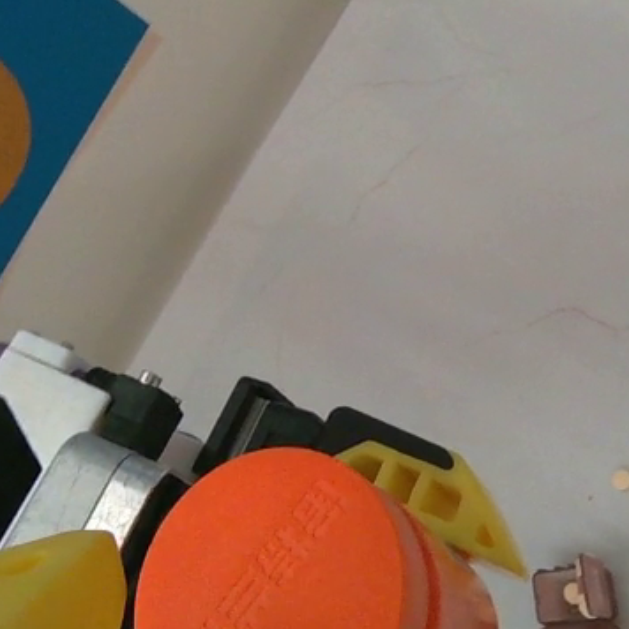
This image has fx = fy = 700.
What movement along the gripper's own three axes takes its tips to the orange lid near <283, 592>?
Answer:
0.019 m to the left, 0.016 m down and 0.009 m forward
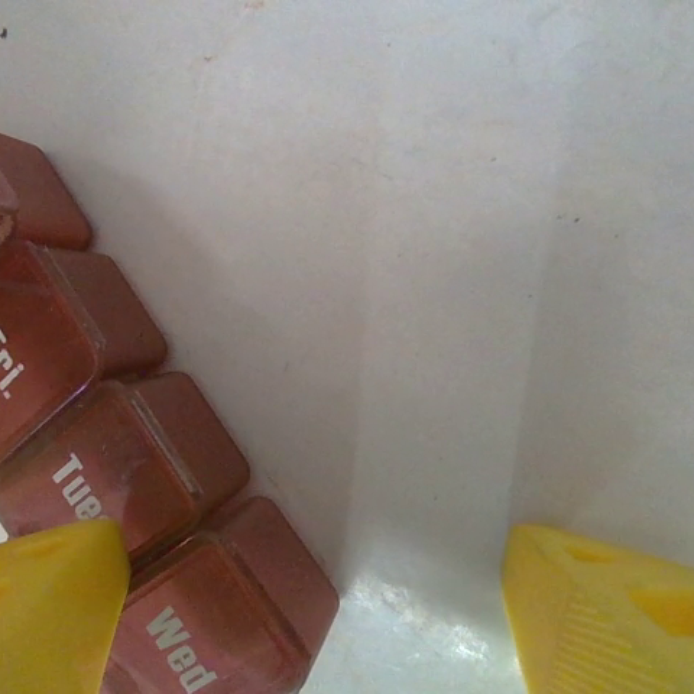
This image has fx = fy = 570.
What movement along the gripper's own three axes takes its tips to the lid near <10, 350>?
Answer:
0.052 m to the left, 0.028 m up and 0.017 m forward
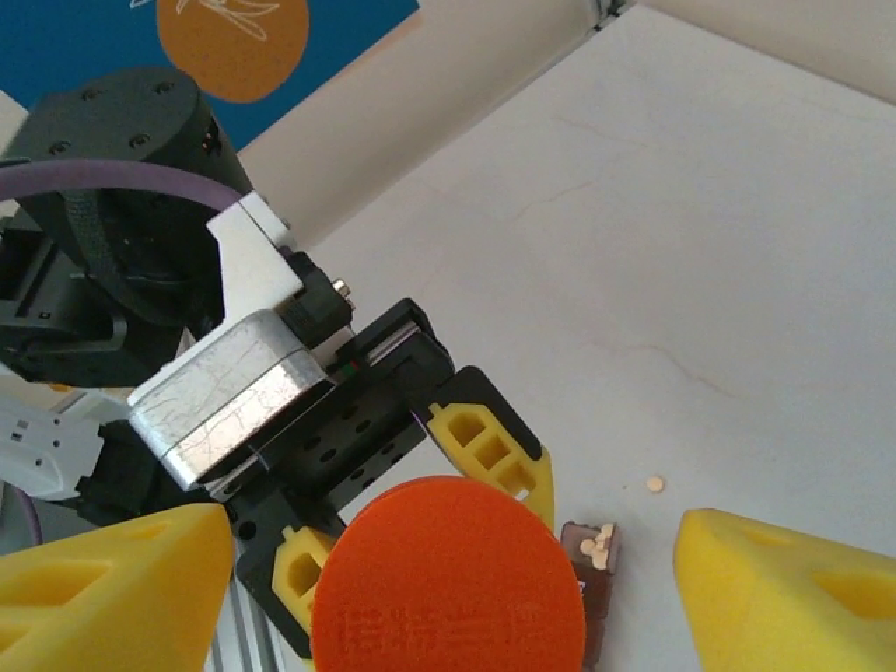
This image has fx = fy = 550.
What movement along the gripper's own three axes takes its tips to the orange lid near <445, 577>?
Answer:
0.001 m to the left, 0.011 m down and 0.000 m forward
